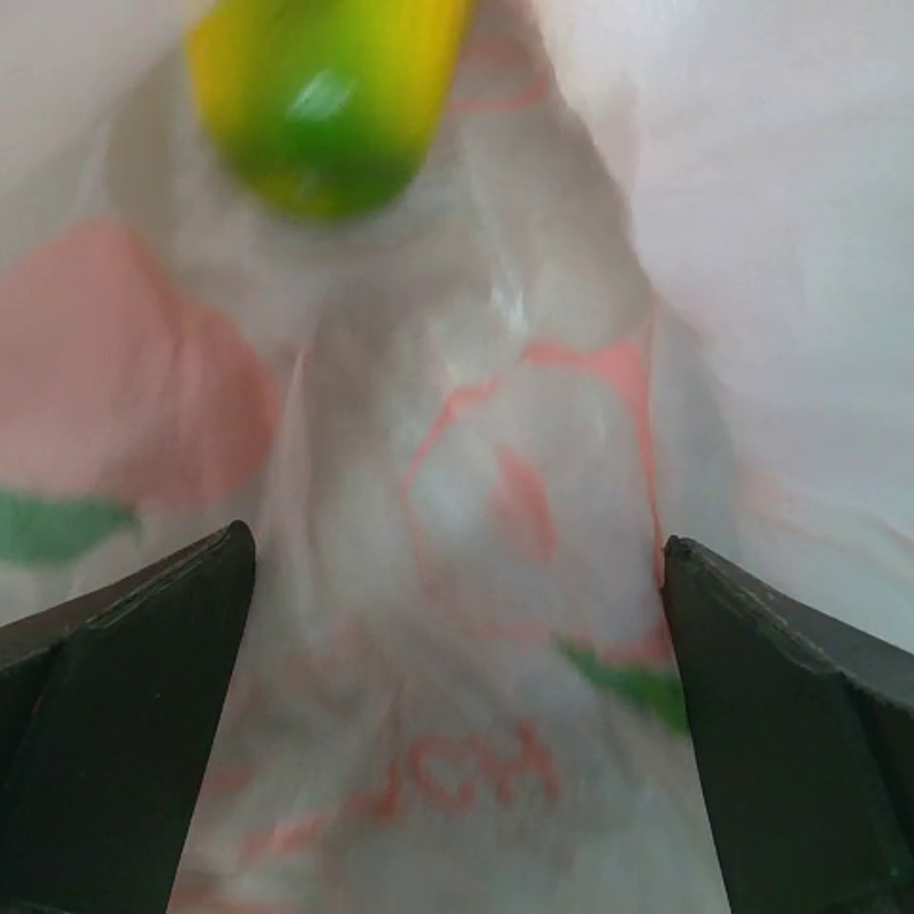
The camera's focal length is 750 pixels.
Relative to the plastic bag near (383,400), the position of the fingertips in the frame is lower.
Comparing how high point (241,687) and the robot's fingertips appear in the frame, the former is lower.
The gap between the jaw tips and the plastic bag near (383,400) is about 3.5 centimetres.
